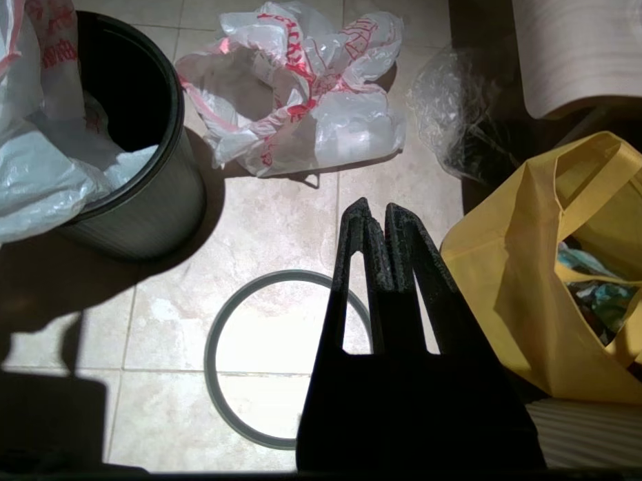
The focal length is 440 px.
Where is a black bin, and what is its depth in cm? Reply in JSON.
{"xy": [136, 223], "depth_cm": 52.8}
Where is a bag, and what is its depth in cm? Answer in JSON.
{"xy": [589, 193], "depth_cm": 44.4}
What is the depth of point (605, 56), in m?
0.377
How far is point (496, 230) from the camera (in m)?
0.555
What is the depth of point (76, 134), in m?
0.456
